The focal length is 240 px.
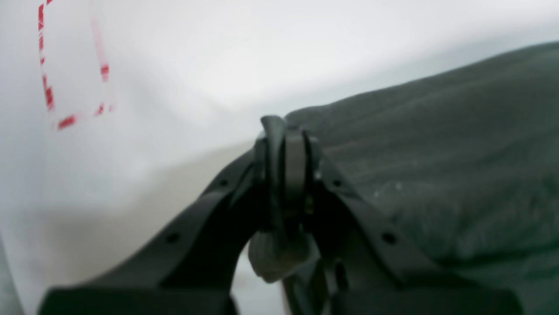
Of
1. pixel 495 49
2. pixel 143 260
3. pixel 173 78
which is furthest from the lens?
pixel 173 78

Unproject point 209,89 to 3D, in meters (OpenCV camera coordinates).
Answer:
(-0.064, -0.060, 0.203)

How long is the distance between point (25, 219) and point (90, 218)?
0.096m

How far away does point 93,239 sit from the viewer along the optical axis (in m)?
0.236

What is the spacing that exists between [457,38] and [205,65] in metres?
0.190

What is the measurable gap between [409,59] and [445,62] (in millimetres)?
22

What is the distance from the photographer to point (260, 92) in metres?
0.191

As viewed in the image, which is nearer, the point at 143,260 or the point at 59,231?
the point at 143,260

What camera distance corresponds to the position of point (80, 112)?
241 mm

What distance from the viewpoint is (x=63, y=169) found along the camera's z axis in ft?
0.803

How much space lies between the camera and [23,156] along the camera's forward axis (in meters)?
0.261

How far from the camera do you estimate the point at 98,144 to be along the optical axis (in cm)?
23.4

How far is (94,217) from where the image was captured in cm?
23.5

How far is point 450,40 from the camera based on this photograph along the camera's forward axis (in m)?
0.157

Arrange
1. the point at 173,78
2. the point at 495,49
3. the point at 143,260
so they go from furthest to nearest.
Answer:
1. the point at 173,78
2. the point at 495,49
3. the point at 143,260

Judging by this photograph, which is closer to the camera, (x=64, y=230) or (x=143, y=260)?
(x=143, y=260)

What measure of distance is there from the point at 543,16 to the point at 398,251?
0.641 feet

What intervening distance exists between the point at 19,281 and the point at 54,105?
0.204 meters

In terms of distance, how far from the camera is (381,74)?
0.546 ft

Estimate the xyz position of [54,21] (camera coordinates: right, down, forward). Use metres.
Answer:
(-0.255, -0.154, 0.257)

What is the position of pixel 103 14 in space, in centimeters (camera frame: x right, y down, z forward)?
(-18.5, -14.9, 23.9)

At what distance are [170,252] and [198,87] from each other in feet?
0.585

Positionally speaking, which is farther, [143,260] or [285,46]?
[285,46]
